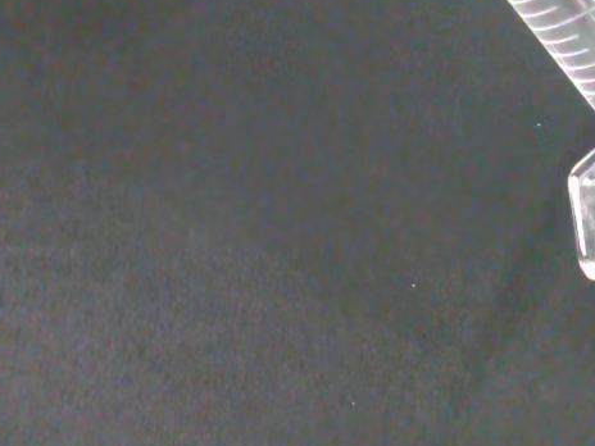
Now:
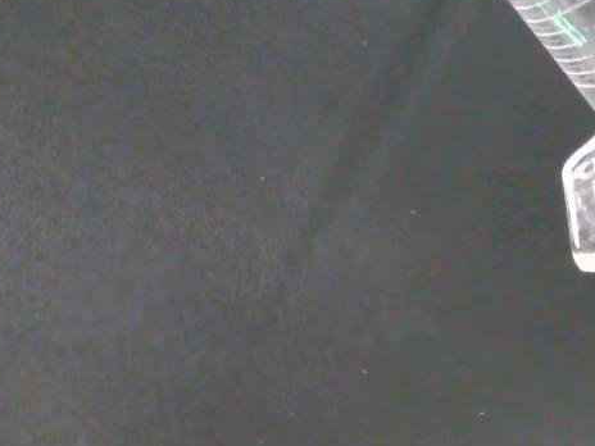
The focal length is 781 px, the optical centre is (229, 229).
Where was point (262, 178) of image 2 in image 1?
[412, 286]
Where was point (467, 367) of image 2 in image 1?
out of view
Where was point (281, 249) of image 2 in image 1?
[441, 375]
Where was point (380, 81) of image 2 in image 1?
[558, 170]
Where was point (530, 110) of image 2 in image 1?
out of view
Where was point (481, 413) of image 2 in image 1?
out of view
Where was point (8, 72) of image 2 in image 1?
[126, 164]
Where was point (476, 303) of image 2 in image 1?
out of view
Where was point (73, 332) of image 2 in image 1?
out of view
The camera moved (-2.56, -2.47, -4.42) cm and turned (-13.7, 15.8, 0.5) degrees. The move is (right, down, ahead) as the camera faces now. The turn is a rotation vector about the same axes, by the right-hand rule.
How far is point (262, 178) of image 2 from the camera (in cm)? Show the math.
Same point in image 1: (412, 286)
Lens distortion: small
Without the rotation = (412, 286) rotated by (13.7, -15.8, -0.5) degrees = (193, 97)
Parallax in y = 97 − 178 = -81 px
Pixels from centre = 97 − 229 = -132 px
Depth = (focal length × move down − pixels from centre × move ahead) / parallax = (781 × (-2.47) − (-132) × (-4.42)) / (-81) = (-1929.07 − 583.44) / (-81) = -2512.51 / (-81) = 31.0 cm
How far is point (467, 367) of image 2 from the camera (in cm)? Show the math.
Same point in image 1: out of view, so can't triangulate
Depth by eye ≈ 37.0 cm
